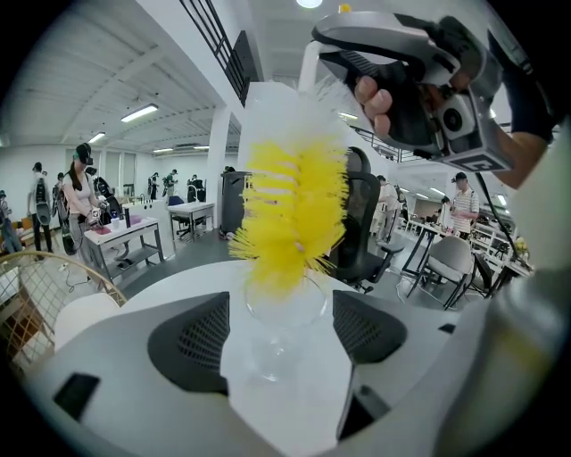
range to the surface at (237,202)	1.93 m.
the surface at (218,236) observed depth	2.14 m.
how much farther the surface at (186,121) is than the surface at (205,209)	0.54 m.
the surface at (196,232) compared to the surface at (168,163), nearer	The surface at (196,232).
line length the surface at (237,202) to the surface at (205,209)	0.66 m.
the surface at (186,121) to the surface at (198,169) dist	2.58 m.
